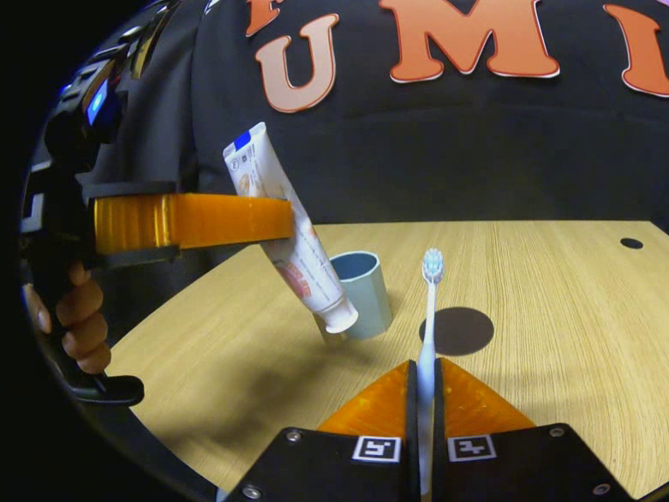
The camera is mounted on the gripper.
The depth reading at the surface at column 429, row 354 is 13.5 cm.
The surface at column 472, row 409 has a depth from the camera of 8.1 cm.
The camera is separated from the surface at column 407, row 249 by 60.7 cm.
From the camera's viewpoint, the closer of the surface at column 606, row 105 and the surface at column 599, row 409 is the surface at column 599, row 409.
